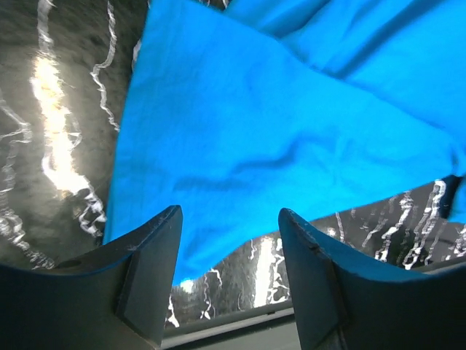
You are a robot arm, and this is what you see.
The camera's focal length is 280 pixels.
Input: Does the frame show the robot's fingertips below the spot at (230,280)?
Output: no
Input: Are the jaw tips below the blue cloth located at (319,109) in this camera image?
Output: yes
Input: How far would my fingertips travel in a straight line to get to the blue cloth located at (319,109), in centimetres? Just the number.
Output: 13
